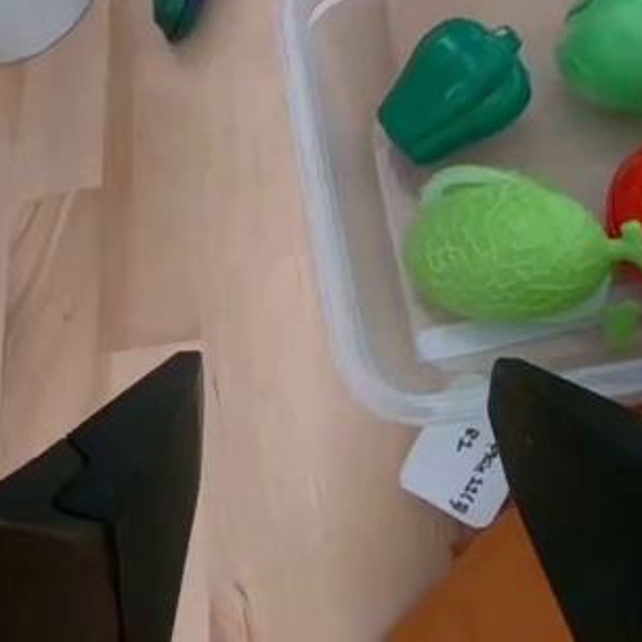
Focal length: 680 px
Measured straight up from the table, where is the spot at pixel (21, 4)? It's 3.0 cm up.
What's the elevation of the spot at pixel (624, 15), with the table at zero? Its height is 4.7 cm.
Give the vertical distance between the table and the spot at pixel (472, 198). Its height is 4.5 cm.
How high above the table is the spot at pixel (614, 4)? It's 4.8 cm up.
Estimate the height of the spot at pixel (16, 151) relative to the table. It's 0.0 cm up.
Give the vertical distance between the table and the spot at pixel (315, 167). Its height is 6.8 cm.
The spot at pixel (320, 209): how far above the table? It's 6.9 cm up.
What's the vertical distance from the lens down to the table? The camera is at 25.9 cm.
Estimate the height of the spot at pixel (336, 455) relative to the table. It's 0.0 cm up.
